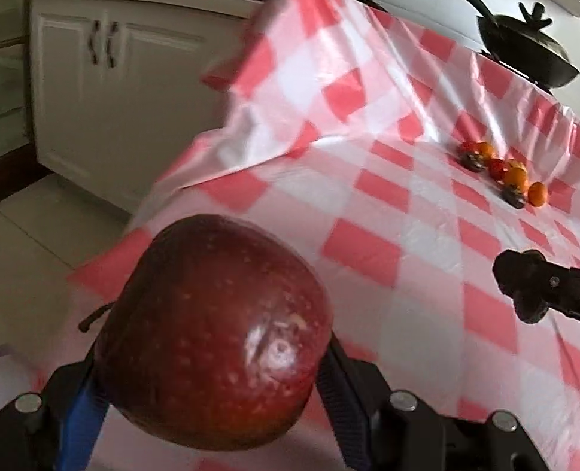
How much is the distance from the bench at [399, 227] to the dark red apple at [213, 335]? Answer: 0.252 m
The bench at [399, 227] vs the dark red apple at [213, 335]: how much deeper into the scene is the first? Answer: 0.226 m
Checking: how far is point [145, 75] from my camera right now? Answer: 0.805 m
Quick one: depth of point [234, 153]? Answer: 0.273 m
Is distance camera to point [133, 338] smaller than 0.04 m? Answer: no
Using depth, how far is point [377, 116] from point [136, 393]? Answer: 0.447 m
